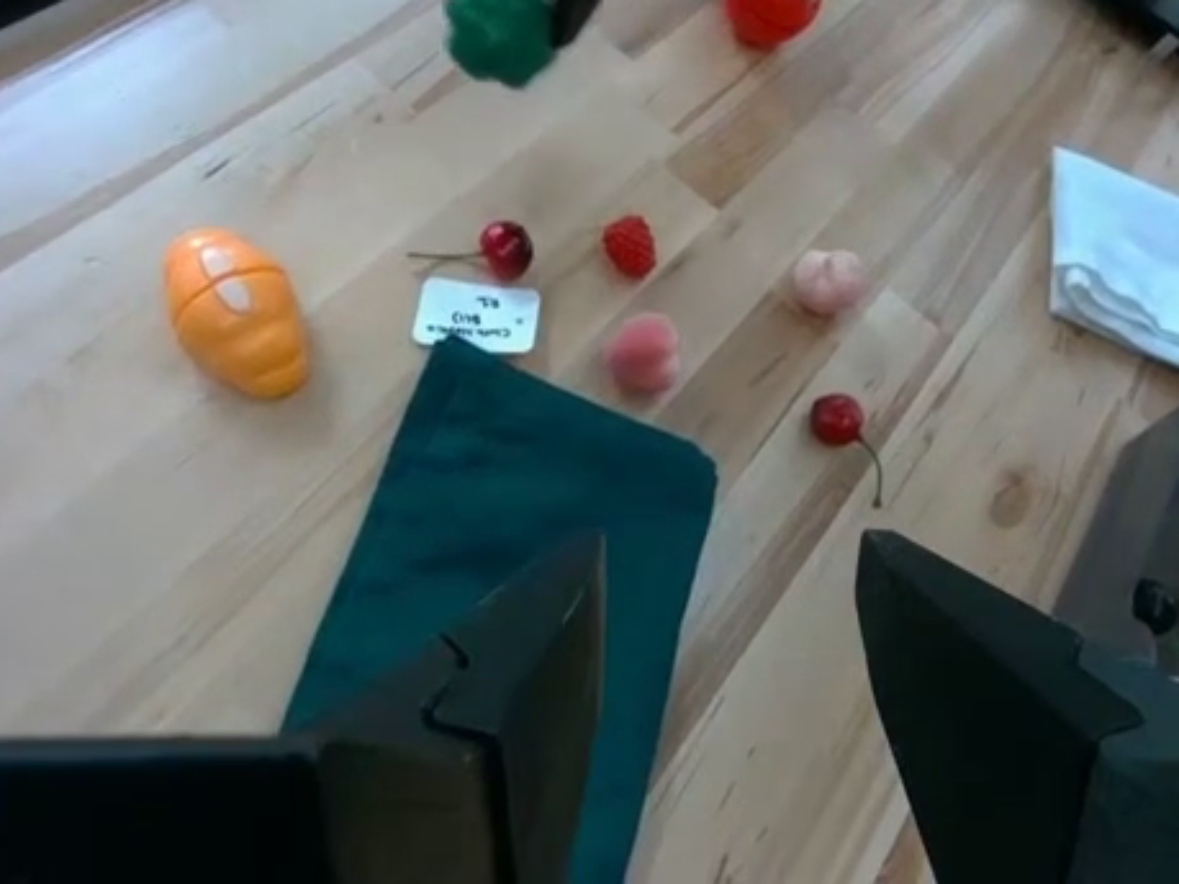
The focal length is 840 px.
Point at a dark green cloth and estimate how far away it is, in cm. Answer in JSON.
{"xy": [520, 468], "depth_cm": 32.2}
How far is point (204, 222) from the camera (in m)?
0.34
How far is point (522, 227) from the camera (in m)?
0.36
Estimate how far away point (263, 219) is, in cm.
34.7
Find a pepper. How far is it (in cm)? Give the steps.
Position in the image: (497, 6)
Edge pixels: (451, 28), (551, 23)
Apparent size = √((551 - 451)² + (28 - 23)²) = 100 px
Real size ≈ 4.0 cm
Depth = focal length × real size / apparent size = 840 × 4.0 / 100 = 33.6 cm
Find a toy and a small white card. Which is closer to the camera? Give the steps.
Toy: at (235, 307), depth ≈ 29.8 cm
Small white card: at (486, 314), depth ≈ 35.6 cm
Depths: 29.8 < 35.6
Closer: toy
